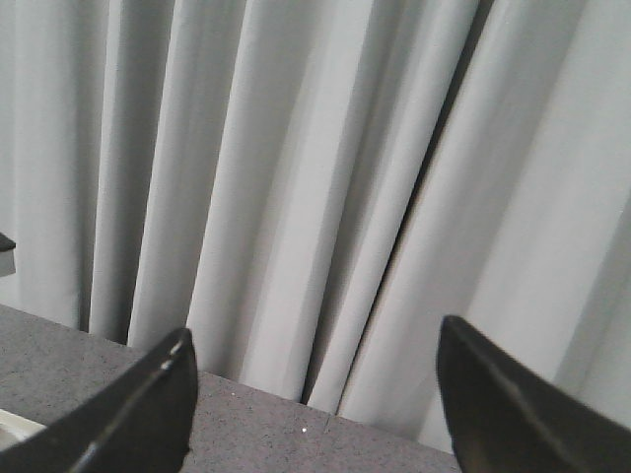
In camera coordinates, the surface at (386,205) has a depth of 60.2 cm.
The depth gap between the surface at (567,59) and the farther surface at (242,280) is 13.1 cm.
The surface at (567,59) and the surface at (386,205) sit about 26.4 cm from each other.
